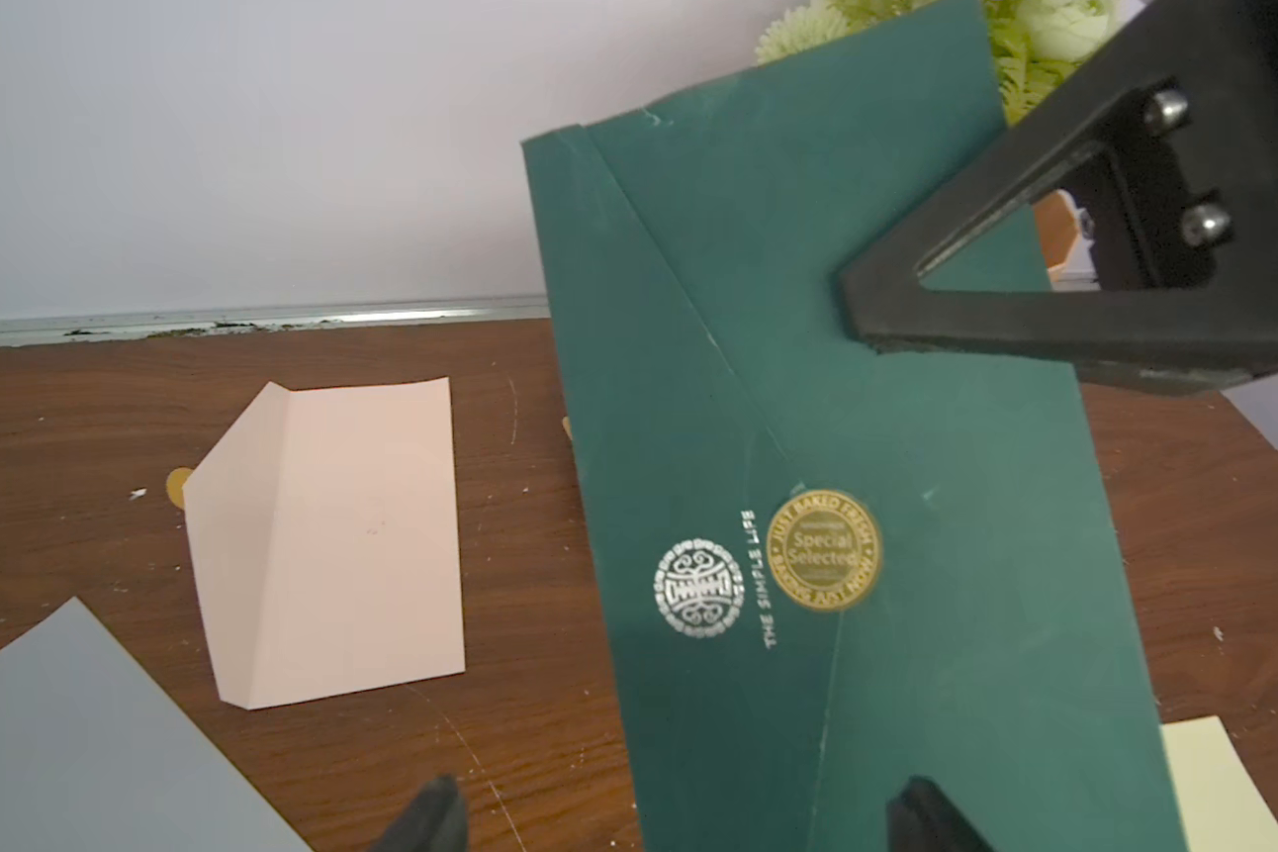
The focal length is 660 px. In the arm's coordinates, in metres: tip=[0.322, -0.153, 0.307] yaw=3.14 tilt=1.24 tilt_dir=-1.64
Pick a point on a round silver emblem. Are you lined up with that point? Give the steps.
Round silver emblem: pixel (698, 587)
Going straight down, the gripper lands: below the picture
Offset right in the picture ≈ 0.013 m
Offset up in the picture ≈ 0.049 m
Picture right, in the arm's axes = (cos(yaw), sin(yaw)) = (cos(3.14), sin(3.14)) = (-1.000, 0.002)
Picture up, in the arm's axes = (-sin(yaw), cos(yaw)) = (-0.002, -1.000)
Move = offset right × picture right + offset up × picture up = 0.013 × (-1.000, 0.002) + 0.049 × (-0.002, -1.000) = (-0.013, -0.049) m
Goal = tip + move = (0.322, -0.153) + (-0.013, -0.049) = (0.309, -0.202) m
Length of the move = √((-0.013)² + (-0.049)²) = 0.051 m
Lined up (within 0.02 m)? 0.051 ≥ 0.02, so no
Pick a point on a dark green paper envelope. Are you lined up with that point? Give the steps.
Dark green paper envelope: pixel (852, 694)
Going straight down, the gripper lands: below the picture
Offset right in the picture ≈ 0.048 m
Offset up in the picture ≈ 0.031 m
Picture right, in the arm's axes = (cos(yaw), sin(yaw)) = (cos(3.14), sin(3.14)) = (-1.000, 0.002)
Picture up, in the arm's axes = (-sin(yaw), cos(yaw)) = (-0.002, -1.000)
Move = offset right × picture right + offset up × picture up = 0.048 × (-1.000, 0.002) + 0.031 × (-0.002, -1.000) = (-0.048, -0.031) m
Goal = tip + move = (0.322, -0.153) + (-0.048, -0.031) = (0.274, -0.184) m
Length of the move = √((-0.048)² + (-0.031)²) = 0.057 m
Lined up (within 0.02 m)? 0.057 ≥ 0.02, so no
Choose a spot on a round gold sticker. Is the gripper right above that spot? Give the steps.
Round gold sticker: pixel (822, 550)
Going straight down, the gripper lands: below the picture
Offset right in the picture ≈ 0.039 m
Offset up in the picture ≈ 0.053 m
Picture right, in the arm's axes = (cos(yaw), sin(yaw)) = (cos(3.14), sin(3.14)) = (-1.000, 0.002)
Picture up, in the arm's axes = (-sin(yaw), cos(yaw)) = (-0.002, -1.000)
Move = offset right × picture right + offset up × picture up = 0.039 × (-1.000, 0.002) + 0.053 × (-0.002, -1.000) = (-0.039, -0.053) m
Goal = tip + move = (0.322, -0.153) + (-0.039, -0.053) = (0.283, -0.206) m
Length of the move = √((-0.039)² + (-0.053)²) = 0.066 m
Lined up (within 0.02 m)? 0.066 ≥ 0.02, so no
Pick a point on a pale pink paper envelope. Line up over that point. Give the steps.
Pale pink paper envelope: pixel (337, 537)
Going straight down, the gripper lands: below the picture
Offset right in the picture ≈ -0.158 m
Offset up in the picture ≈ 0.206 m
Picture right, in the arm's axes = (cos(yaw), sin(yaw)) = (cos(3.14), sin(3.14)) = (-1.000, 0.002)
Picture up, in the arm's axes = (-sin(yaw), cos(yaw)) = (-0.002, -1.000)
Move = offset right × picture right + offset up × picture up = -0.158 × (-1.000, 0.002) + 0.206 × (-0.002, -1.000) = (0.158, -0.206) m
Goal = tip + move = (0.322, -0.153) + (0.158, -0.206) = (0.480, -0.359) m
Length of the move = √(0.158² + (-0.206)²) = 0.260 m
Lined up before the move (within 0.02 m)? 0.260 ≥ 0.02, so no
